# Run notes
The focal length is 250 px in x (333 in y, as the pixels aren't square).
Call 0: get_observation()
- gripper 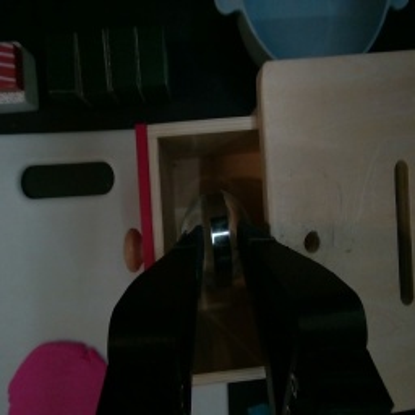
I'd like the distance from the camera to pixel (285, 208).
5.3 inches

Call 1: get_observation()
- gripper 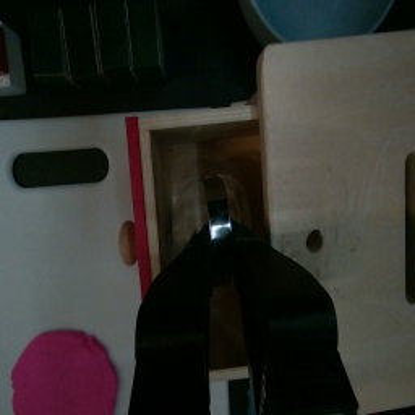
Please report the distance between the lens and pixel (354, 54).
5.0 inches

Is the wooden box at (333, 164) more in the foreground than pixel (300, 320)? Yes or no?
No

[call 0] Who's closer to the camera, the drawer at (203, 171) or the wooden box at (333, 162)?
The wooden box

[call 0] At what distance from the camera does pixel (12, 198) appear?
9.6 inches

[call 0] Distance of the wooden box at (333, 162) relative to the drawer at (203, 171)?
5.2 inches

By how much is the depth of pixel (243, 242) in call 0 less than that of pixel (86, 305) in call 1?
4.6 inches

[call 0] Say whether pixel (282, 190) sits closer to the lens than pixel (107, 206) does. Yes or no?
Yes

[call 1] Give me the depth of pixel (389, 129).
5.1 inches

